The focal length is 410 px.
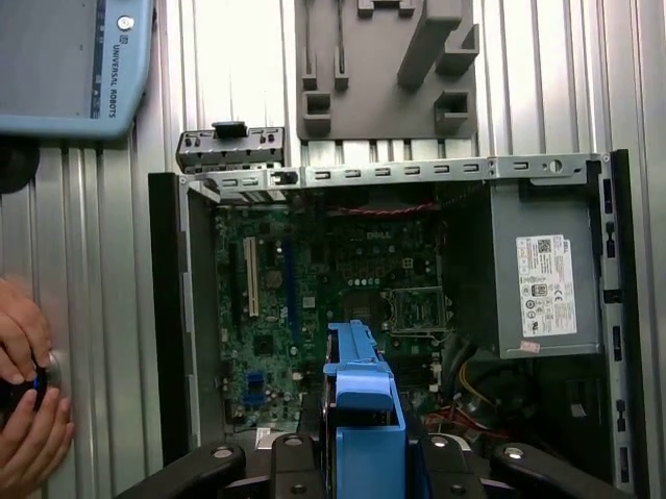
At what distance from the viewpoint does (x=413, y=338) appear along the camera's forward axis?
45.7 cm

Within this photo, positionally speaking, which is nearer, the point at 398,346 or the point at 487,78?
the point at 398,346

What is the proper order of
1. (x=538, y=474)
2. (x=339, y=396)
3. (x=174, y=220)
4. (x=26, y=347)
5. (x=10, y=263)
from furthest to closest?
(x=10, y=263), (x=26, y=347), (x=174, y=220), (x=339, y=396), (x=538, y=474)

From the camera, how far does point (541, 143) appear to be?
1.584ft

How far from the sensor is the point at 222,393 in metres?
0.45

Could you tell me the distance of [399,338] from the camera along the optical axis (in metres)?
0.46

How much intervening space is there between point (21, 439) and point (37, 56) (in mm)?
408

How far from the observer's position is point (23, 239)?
0.47 metres

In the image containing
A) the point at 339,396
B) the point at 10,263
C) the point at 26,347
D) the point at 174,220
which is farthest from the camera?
the point at 10,263

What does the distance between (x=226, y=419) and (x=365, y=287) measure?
212 millimetres

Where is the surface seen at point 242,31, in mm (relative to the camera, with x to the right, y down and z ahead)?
(-107, -256, 484)

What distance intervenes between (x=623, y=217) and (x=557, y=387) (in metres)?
0.20

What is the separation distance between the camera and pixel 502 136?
483mm

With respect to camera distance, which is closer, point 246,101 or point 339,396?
point 339,396

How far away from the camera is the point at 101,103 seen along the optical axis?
1.457 feet

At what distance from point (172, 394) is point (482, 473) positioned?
253mm

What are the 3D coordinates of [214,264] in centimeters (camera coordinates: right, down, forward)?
(-12.9, 1.6, 44.7)

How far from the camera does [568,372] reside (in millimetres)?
342

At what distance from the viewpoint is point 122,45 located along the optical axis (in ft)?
1.46

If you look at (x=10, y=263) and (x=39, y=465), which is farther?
(x=10, y=263)

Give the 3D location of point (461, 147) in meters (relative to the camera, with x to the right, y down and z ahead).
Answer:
(0.150, -0.119, 0.482)

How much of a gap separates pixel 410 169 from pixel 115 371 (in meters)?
0.40

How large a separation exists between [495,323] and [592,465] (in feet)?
0.50
